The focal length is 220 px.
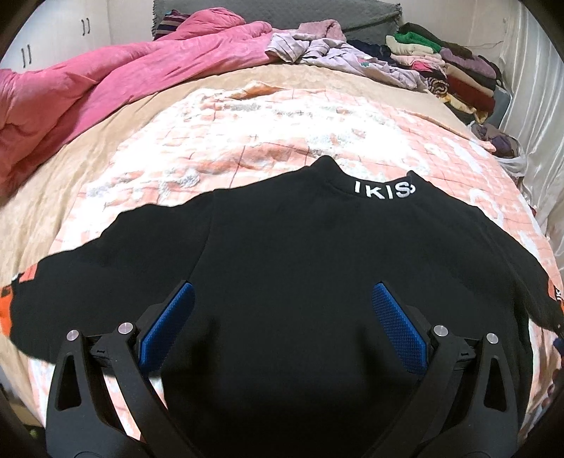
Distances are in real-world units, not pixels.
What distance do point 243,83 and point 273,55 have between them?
1.025 feet

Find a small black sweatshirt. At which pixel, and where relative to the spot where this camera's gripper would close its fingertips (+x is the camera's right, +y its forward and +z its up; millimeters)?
[289, 254], offset (6, 41, 12)

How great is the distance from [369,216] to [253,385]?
0.18m

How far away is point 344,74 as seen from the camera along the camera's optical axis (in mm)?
636

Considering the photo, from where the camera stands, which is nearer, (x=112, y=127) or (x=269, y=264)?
(x=269, y=264)

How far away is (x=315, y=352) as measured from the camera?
5.04 inches

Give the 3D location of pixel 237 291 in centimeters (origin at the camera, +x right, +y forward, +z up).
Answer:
(-3.2, 14.9, -4.8)

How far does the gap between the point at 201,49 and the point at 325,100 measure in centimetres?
53.6

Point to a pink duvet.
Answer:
(105, 81)

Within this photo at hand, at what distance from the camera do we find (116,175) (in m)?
0.23

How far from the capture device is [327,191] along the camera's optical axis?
21.5cm

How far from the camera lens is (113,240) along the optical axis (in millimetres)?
160

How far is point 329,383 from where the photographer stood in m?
0.12

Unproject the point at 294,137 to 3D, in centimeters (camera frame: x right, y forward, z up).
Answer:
(1.6, 27.2, 11.5)

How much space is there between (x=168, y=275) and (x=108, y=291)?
0.215ft

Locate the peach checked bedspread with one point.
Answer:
(246, 140)

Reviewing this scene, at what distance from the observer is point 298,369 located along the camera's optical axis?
4.70 inches

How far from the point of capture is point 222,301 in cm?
14.4

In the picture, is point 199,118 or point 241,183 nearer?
point 241,183

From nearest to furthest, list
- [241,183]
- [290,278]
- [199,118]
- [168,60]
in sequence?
1. [290,278]
2. [241,183]
3. [199,118]
4. [168,60]
